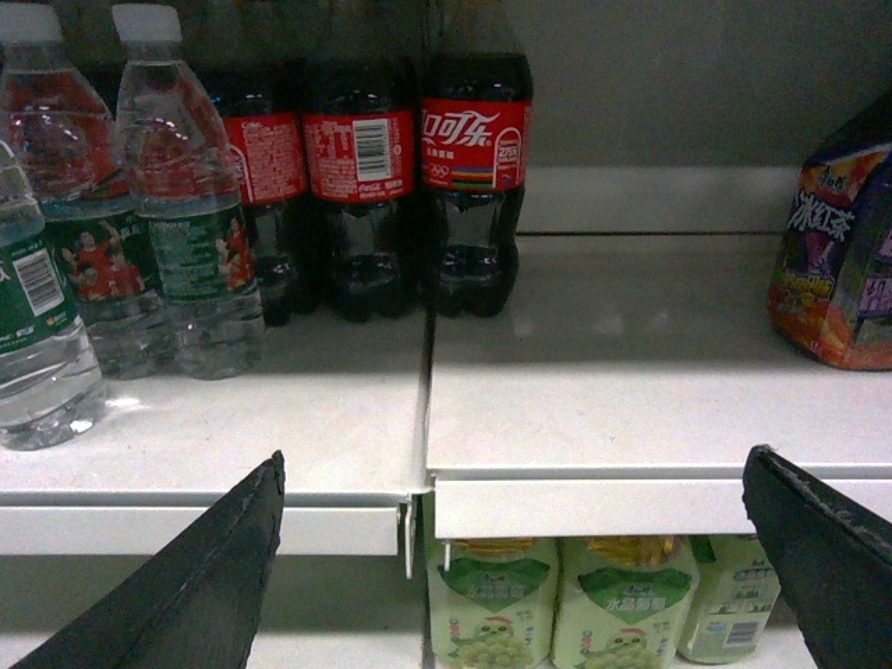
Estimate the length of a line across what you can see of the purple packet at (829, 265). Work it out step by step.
Actual span ≈ 15.5 cm
Edges: (829, 137), (829, 364)
Apparent span = 364 - 137 = 227 px
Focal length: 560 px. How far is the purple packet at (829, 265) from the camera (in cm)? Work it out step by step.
Distance = focal length · actual span / apparent span = 560 · 15.5 / 227 = 38.2 cm
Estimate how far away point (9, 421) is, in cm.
30.4
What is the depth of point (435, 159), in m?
0.388
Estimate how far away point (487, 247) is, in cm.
42.1
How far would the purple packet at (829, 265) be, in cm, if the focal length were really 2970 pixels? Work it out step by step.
Distance = focal length · actual span / apparent span = 2970 · 15.5 / 227 = 202.8 cm
